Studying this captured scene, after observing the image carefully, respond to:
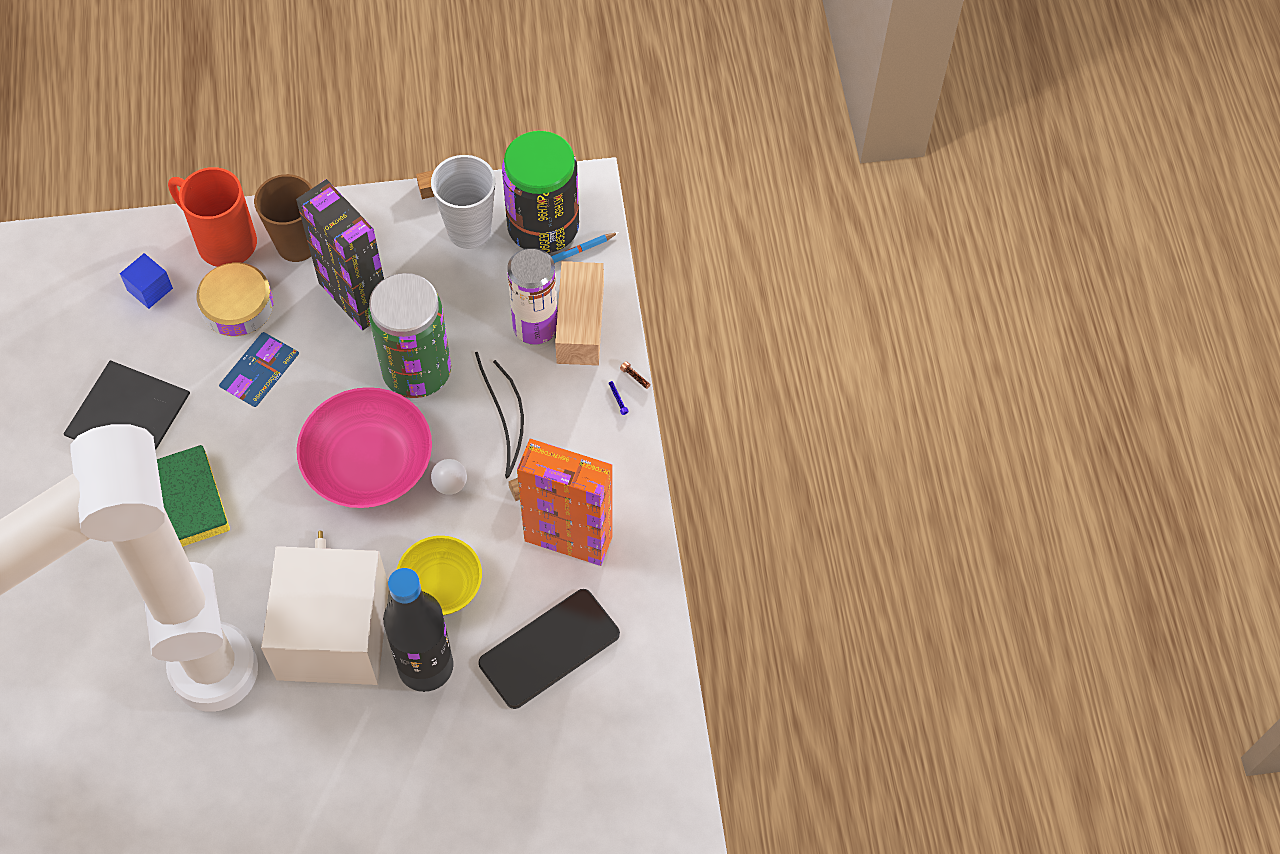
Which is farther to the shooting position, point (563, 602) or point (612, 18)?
point (612, 18)

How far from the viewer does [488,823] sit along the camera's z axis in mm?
1914

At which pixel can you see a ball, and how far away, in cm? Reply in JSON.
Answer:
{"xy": [448, 476], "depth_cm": 205.3}

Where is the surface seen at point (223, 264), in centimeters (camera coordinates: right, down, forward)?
(-49.0, -19.1, 218.4)

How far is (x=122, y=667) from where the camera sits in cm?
198.7

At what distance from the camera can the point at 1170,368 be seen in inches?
127.88

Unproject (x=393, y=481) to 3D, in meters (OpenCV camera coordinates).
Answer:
(-0.277, 0.061, 2.086)

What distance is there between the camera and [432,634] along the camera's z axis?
6.092 feet

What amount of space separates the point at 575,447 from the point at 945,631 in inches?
43.80

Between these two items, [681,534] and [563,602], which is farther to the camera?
[681,534]

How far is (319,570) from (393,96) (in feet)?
5.741

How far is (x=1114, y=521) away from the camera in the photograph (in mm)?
3112

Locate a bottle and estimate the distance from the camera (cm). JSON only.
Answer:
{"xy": [417, 633], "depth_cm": 184.4}

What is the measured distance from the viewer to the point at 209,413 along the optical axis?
6.982ft

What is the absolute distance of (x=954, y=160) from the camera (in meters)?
3.446

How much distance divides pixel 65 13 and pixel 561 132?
0.999 metres

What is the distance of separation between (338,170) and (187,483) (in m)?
1.462

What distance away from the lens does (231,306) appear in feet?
7.064

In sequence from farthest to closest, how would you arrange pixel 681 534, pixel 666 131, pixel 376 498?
pixel 666 131, pixel 681 534, pixel 376 498
